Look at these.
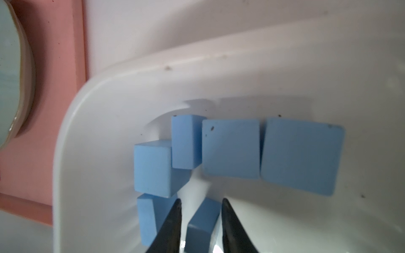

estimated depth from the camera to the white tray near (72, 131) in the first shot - 70 mm
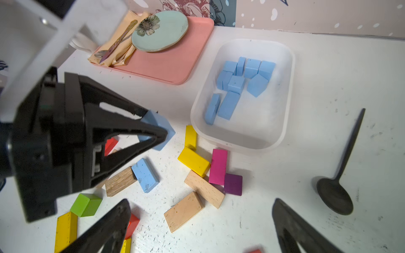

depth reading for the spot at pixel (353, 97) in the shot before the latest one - 80 mm
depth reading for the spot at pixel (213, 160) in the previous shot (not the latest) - 78 mm
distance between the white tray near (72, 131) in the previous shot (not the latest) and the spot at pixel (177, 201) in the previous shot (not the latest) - 67 mm
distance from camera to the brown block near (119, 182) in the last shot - 286 mm
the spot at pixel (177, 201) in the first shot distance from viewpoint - 88 mm
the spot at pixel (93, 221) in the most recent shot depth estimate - 278 mm
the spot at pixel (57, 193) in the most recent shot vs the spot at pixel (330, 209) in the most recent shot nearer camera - The spot at pixel (57, 193) in the most recent shot
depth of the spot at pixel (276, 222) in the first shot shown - 95 mm
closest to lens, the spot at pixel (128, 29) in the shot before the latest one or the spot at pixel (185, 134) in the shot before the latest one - The spot at pixel (185, 134) in the shot before the latest one
